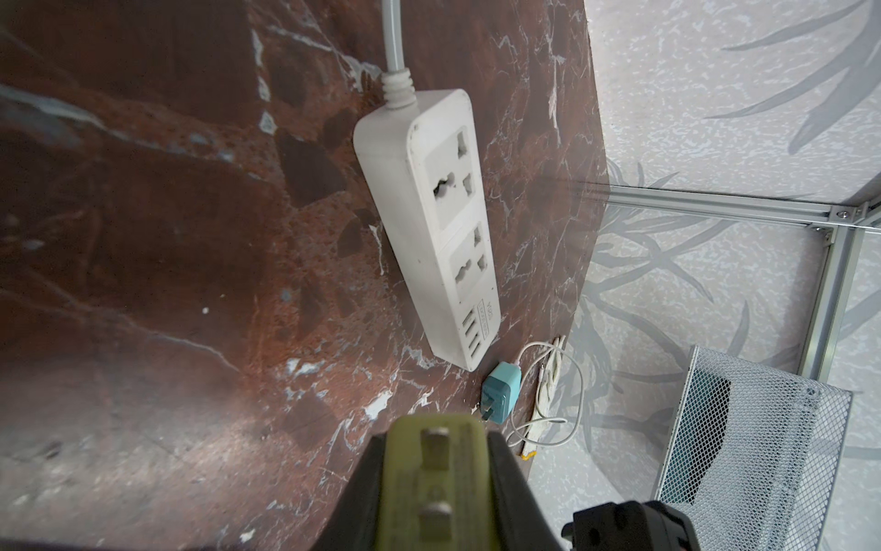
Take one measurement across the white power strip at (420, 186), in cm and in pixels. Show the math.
Real span ≈ 5.8 cm
Endpoints: (371, 193), (481, 178)
Span in pixels = √((481 - 371)² + (193 - 178)²) = 111 px
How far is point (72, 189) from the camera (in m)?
0.074
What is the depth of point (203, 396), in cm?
10.8
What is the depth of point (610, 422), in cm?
66.9
